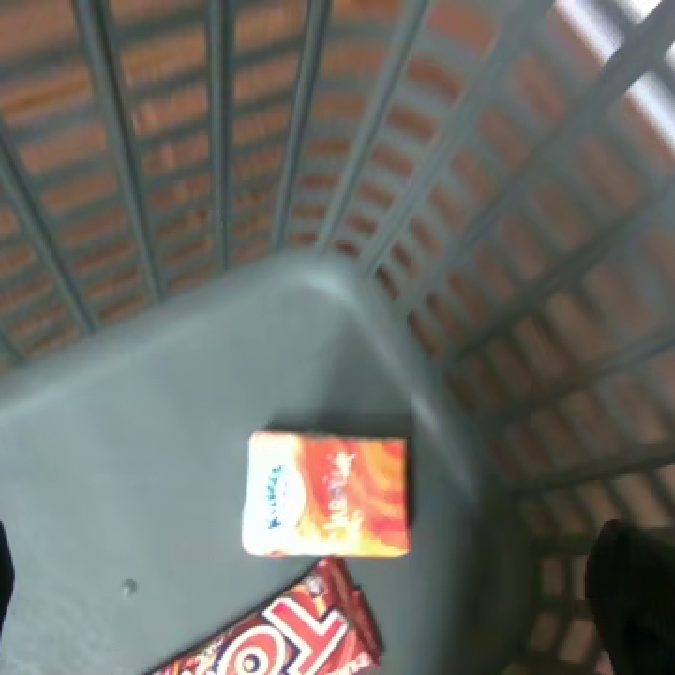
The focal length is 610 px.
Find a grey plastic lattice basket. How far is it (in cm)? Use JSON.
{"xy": [555, 194], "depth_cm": 20.4}
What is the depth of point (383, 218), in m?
0.29
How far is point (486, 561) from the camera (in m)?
0.30
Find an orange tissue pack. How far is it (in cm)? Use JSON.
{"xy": [325, 488], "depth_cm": 27.4}
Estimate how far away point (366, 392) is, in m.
0.32
